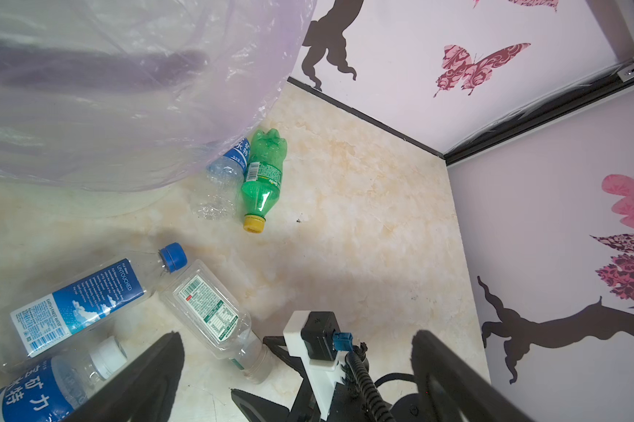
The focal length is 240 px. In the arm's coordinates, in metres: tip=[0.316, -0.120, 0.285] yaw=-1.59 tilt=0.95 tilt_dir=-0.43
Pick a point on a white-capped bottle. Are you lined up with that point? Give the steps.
White-capped bottle: pixel (197, 297)
Where the gripper would land if lowered straight down: (196, 325)
Error right in the image ≈ -0.003 m
Error up in the image ≈ 0.027 m
Image right, in the arm's axes = (cos(yaw), sin(yaw)) = (cos(-1.59), sin(-1.59)) = (-0.019, -1.000)
Image up, in the arm's axes = (-sin(yaw), cos(yaw)) = (1.000, -0.019)
Move = error right × image right + error up × image up = -0.003 × (-0.019, -1.000) + 0.027 × (1.000, -0.019) = (0.027, 0.002) m
New position = tip + move = (0.316, -0.120) + (0.027, 0.002) = (0.343, -0.118) m
Length of the move = √(0.027² + 0.002²) = 0.027 m
Lined up (within 0.02 m)? 0.027 ≥ 0.02, so no
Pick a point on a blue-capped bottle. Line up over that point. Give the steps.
Blue-capped bottle: pixel (32, 329)
Where the gripper would land if lowered straight down: (196, 325)
Error right in the image ≈ -0.133 m
Error up in the image ≈ 0.000 m
Image right, in the arm's axes = (cos(yaw), sin(yaw)) = (cos(-1.59), sin(-1.59)) = (-0.019, -1.000)
Image up, in the arm's axes = (-sin(yaw), cos(yaw)) = (1.000, -0.019)
Move = error right × image right + error up × image up = -0.133 × (-0.019, -1.000) + 0.000 × (1.000, -0.019) = (0.003, 0.133) m
New position = tip + move = (0.316, -0.120) + (0.003, 0.133) = (0.319, 0.013) m
Length of the move = √(0.003² + 0.133²) = 0.133 m
Already lined up (within 0.02 m)? 0.133 ≥ 0.02, so no
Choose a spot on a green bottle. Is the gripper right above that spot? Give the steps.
Green bottle: pixel (260, 187)
Where the gripper would land if lowered straight down: (196, 325)
Error right in the image ≈ 0.067 m
Error up in the image ≈ 0.173 m
Image right, in the arm's axes = (cos(yaw), sin(yaw)) = (cos(-1.59), sin(-1.59)) = (-0.019, -1.000)
Image up, in the arm's axes = (-sin(yaw), cos(yaw)) = (1.000, -0.019)
Move = error right × image right + error up × image up = 0.067 × (-0.019, -1.000) + 0.173 × (1.000, -0.019) = (0.172, -0.070) m
New position = tip + move = (0.316, -0.120) + (0.172, -0.070) = (0.488, -0.190) m
Length of the move = √(0.172² + (-0.070)²) = 0.186 m
Lined up (within 0.02 m)? 0.186 ≥ 0.02, so no
